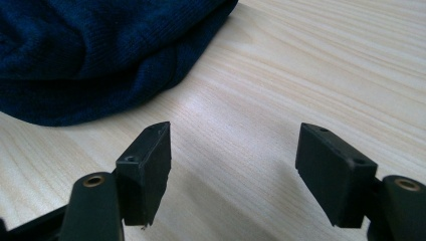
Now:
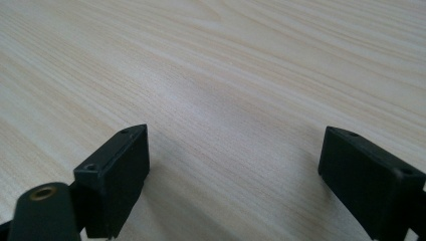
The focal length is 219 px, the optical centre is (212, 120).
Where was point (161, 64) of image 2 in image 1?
[198, 85]
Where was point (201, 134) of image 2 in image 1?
[236, 153]
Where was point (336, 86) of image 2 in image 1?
[366, 110]
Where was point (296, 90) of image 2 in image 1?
[326, 114]
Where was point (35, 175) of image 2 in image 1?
hidden
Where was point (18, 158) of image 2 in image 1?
[78, 169]
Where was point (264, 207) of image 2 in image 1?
[295, 226]
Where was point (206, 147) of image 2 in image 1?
[241, 166]
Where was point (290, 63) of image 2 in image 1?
[320, 86]
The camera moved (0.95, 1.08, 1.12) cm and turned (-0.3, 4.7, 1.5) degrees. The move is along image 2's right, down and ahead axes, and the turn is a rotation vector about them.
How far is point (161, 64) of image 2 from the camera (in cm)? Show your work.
Match in image 1: (198, 85)
Lens distortion: small
With the camera's turn undone = (198, 85) rotated by (0.3, -4.7, -1.5) degrees = (179, 84)
Disparity in y = 84 - 64 = 20 px
Pixels from centre = 84 - 120 = -36 px
Depth = (focal length × move down - pixels from centre × move ahead) / disparity = (219 × 1.08 - (-36) × 1.12) / 20 = (236.52 - (-40.32)) / 20 = 276.84 / 20 = 13.8 cm
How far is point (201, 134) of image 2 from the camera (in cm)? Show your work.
Match in image 1: (236, 153)
Lens distortion: small
With the camera's turn undone = (236, 153) rotated by (0.3, -4.7, -1.5) degrees = (219, 151)
Disparity in x = 219 - 201 = 18 px
Pixels from centre = 219 - 212 = 7 px
Depth = (focal length × move right - pixels from centre × move ahead) / disparity = (219 × 0.95 - 7 × 1.12) / 18 = (208.05 - 7.84) / 18 = 200.21 / 18 = 11.1 cm
